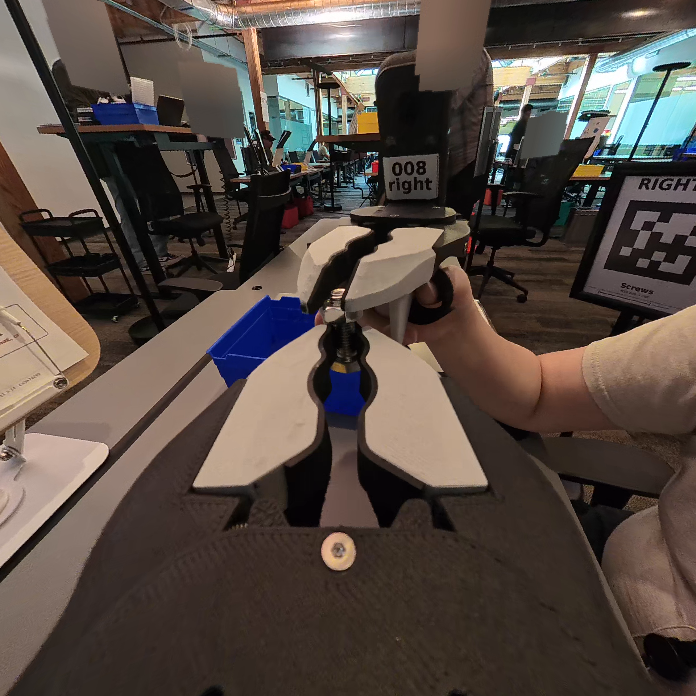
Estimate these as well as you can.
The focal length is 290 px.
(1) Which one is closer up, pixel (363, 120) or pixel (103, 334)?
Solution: pixel (363, 120)
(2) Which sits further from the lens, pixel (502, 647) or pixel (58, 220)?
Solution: pixel (58, 220)
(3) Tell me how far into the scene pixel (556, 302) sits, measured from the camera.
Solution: 2.33 meters
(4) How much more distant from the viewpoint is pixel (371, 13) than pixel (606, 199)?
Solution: 3.59 meters
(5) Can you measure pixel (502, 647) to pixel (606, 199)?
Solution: 0.91 meters
